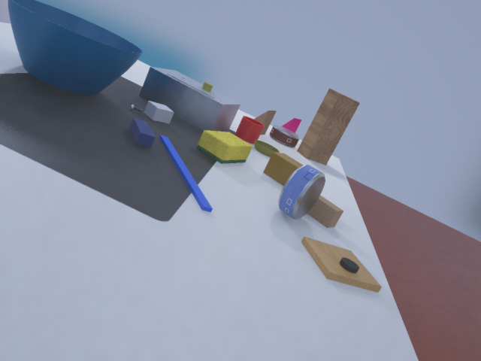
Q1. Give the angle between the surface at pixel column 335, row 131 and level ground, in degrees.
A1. 90

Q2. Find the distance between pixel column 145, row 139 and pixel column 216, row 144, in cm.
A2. 15.0

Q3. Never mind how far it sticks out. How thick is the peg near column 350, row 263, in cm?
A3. 2.6

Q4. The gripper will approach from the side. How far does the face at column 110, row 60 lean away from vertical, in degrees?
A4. 21

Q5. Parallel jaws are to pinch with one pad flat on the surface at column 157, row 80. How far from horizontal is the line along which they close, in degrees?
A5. 0

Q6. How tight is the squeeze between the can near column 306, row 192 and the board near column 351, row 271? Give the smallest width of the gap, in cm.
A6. 5.9

